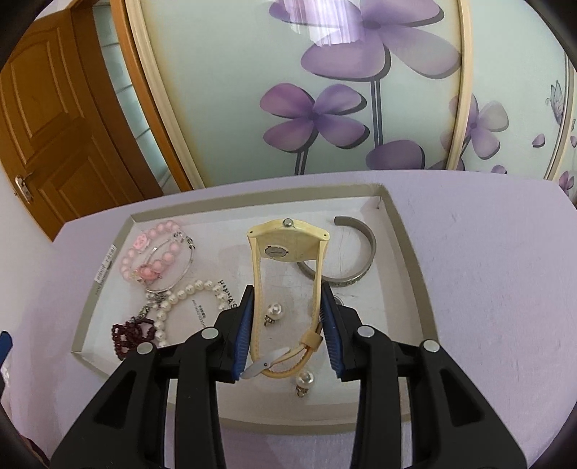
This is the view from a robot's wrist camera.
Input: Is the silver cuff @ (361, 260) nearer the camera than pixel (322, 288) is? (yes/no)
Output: no
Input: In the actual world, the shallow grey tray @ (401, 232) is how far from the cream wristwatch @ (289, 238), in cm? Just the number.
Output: 9.5
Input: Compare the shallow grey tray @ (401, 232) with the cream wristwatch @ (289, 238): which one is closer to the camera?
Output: cream wristwatch
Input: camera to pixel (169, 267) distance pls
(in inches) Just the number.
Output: 7.8
